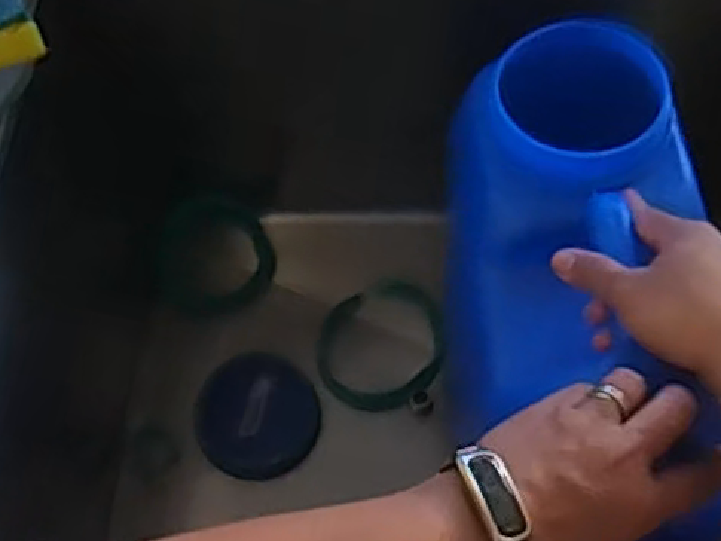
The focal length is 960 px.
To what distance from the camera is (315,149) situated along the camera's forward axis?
1063 mm

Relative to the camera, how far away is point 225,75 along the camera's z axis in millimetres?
937

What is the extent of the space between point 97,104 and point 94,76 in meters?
0.025

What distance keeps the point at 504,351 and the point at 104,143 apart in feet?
1.367

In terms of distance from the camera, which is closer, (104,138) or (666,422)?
(666,422)

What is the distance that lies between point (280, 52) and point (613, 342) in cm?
53.9

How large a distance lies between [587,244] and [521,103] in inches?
4.14

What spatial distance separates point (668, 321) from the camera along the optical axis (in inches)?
19.11

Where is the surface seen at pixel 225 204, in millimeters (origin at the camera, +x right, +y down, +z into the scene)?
(-146, -71, 1037)

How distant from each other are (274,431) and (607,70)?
49.5cm

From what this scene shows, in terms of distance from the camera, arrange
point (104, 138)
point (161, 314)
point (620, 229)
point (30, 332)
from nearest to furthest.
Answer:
point (620, 229) → point (30, 332) → point (104, 138) → point (161, 314)

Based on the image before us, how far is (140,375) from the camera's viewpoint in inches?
38.67

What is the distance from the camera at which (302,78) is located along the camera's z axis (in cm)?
99.8

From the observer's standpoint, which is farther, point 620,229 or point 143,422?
point 143,422

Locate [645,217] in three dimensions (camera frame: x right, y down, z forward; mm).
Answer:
(165, -30, 552)

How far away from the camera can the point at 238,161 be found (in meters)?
1.012

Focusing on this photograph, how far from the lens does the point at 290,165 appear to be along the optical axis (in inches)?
41.75

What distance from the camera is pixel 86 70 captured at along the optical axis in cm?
78.4

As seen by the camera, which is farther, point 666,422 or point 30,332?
point 30,332

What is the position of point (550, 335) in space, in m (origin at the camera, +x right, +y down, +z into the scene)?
(0.117, 0.040, 0.590)

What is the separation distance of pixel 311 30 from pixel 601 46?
41.2cm

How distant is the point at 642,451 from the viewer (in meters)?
0.449

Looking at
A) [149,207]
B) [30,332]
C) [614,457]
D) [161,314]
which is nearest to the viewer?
[614,457]
